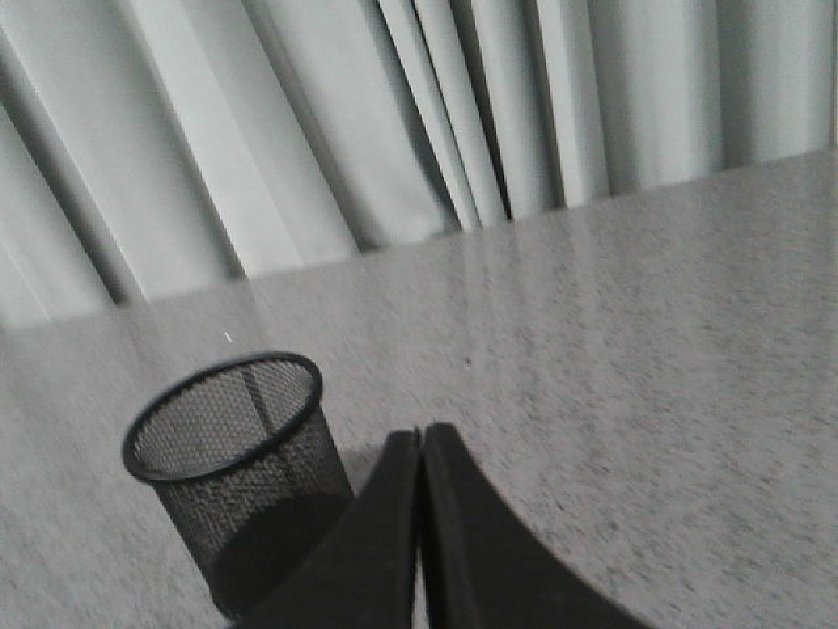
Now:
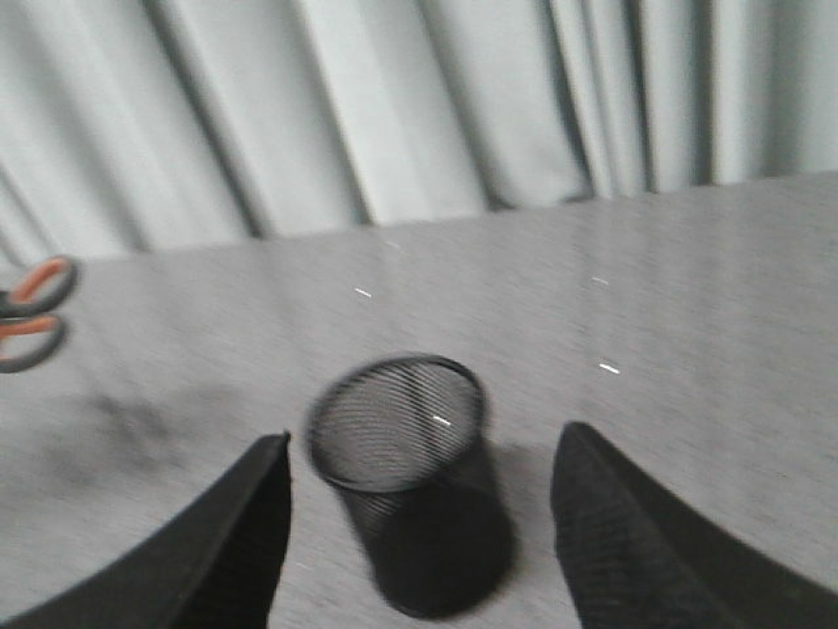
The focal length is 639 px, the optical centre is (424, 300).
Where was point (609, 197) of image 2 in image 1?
[469, 228]
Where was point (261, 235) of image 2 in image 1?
[122, 301]
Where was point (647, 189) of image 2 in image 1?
[505, 219]
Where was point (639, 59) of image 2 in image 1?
[480, 99]
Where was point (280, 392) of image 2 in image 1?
hidden
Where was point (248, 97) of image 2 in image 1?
[96, 155]
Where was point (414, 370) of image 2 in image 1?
[254, 370]
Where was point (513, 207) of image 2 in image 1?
[381, 247]
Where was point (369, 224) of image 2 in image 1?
[237, 278]
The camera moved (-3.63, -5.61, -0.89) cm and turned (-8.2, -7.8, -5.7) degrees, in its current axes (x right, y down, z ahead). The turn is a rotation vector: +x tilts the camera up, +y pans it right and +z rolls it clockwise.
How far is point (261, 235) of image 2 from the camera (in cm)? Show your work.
In image 1: (122, 301)
Lens distortion: small
With the camera's turn undone = (122, 301) rotated by (8.2, 7.8, 5.7) degrees = (225, 187)
Shift in y = 187 − 235 = -48 px
Pixels from centre = 187 − 300 = -113 px
Depth = (focal length × move down − pixels from centre × move ahead) ÷ shift = (639 × (-5.61) − (-113) × (-0.89)) ÷ (-48) = (-3584.79 − 100.57) ÷ (-48) = -3685.36 ÷ (-48) = 76.8 cm
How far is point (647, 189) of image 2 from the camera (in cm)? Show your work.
In image 1: (505, 219)
Lens distortion: small
With the camera's turn undone = (505, 219) rotated by (8.2, 7.8, 5.7) degrees = (612, 134)
Shift in y = 134 − 189 = -55 px
Pixels from centre = 134 − 300 = -166 px
Depth = (focal length × move down − pixels from centre × move ahead) ÷ shift = (639 × (-5.61) − (-166) × (-0.89)) ÷ (-55) = (-3584.79 − 147.74) ÷ (-55) = -3732.53 ÷ (-55) = 67.9 cm
